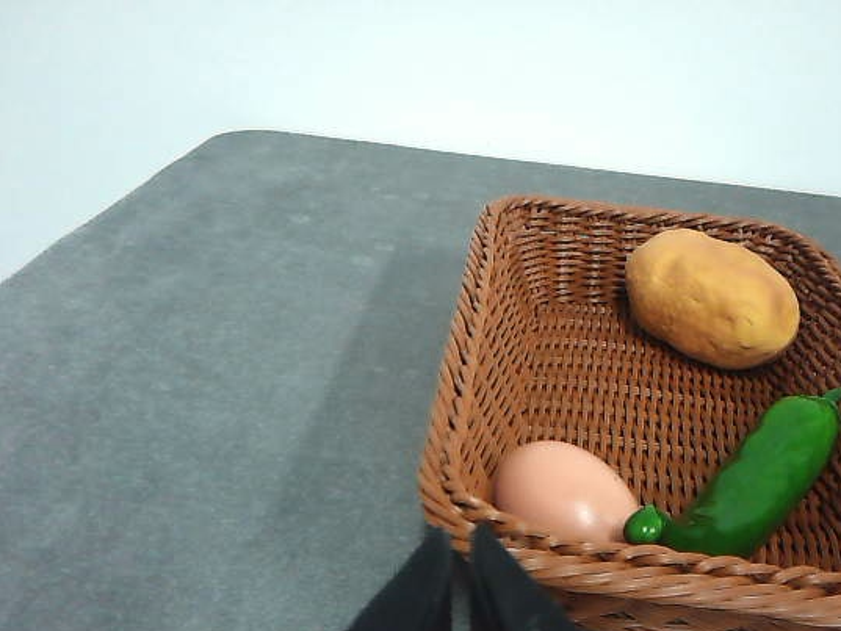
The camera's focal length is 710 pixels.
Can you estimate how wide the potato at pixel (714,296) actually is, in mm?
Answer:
Around 64 mm.
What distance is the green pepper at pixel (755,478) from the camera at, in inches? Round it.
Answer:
Around 11 in.
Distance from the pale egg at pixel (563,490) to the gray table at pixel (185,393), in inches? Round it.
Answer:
Around 8 in.
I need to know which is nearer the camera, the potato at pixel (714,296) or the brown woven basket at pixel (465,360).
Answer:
The brown woven basket.
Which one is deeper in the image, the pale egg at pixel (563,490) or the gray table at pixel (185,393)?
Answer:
The gray table.
